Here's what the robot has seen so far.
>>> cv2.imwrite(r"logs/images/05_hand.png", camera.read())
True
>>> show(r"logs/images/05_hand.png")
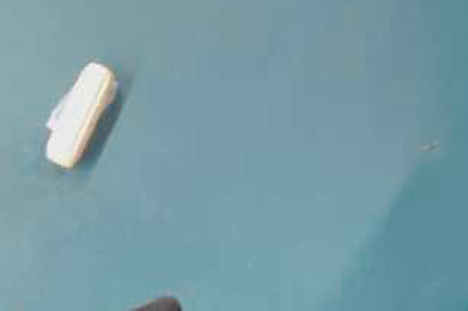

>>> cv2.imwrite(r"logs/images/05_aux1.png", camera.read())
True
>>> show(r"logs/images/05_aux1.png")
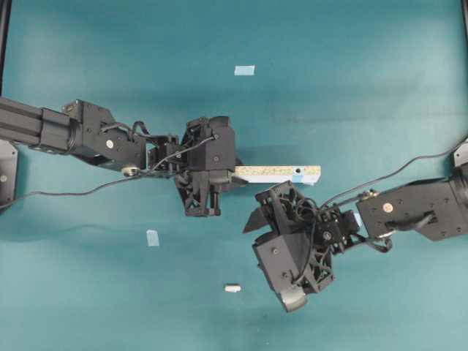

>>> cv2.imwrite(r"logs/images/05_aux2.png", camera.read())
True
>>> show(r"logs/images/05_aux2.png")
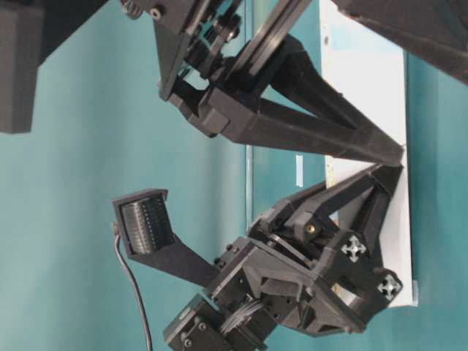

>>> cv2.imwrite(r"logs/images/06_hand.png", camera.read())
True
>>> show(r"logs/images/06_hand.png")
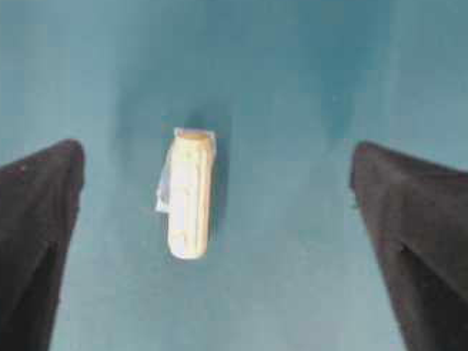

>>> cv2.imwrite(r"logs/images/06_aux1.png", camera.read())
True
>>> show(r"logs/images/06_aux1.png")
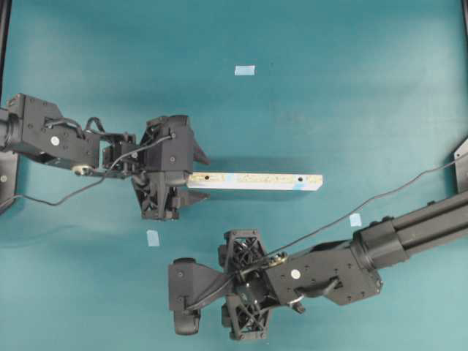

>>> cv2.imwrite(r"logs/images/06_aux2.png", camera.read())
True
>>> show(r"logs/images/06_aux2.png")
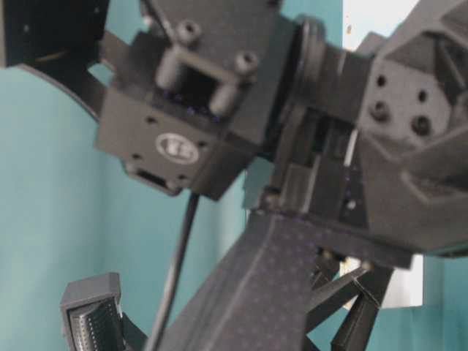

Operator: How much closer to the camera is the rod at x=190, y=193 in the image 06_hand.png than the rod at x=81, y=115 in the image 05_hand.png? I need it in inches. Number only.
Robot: 2.3
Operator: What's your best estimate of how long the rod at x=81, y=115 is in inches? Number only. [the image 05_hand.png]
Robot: 0.9
